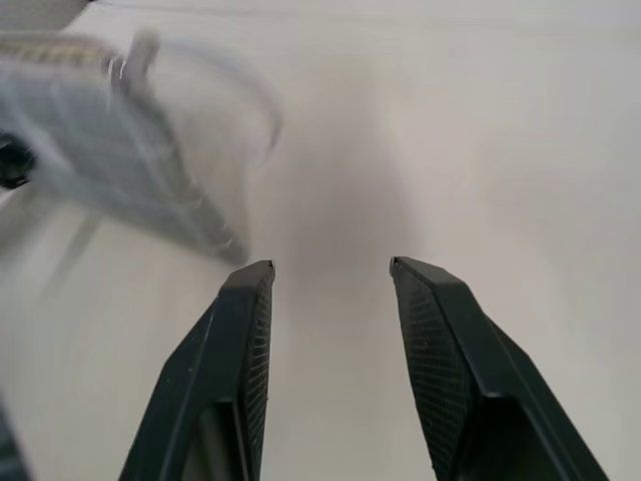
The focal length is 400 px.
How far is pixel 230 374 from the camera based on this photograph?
2.33 inches

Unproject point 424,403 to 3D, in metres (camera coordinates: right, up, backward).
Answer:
(0.021, -0.032, -0.077)

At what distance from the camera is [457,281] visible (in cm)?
7.5

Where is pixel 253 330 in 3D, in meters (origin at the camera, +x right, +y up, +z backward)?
(-0.011, -0.015, -0.068)

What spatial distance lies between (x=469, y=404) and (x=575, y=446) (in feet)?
0.047

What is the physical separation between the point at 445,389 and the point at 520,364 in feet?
0.042

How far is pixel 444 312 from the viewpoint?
0.223ft

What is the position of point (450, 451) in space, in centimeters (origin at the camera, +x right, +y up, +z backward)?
(2.2, -3.5, -6.4)

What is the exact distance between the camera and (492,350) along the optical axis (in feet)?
0.201

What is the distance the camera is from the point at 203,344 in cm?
6.4

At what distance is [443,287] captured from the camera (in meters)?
0.073

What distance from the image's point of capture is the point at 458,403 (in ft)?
0.200

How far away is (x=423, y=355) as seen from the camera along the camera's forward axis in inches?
3.05

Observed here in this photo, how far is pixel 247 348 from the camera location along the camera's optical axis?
6.3 cm
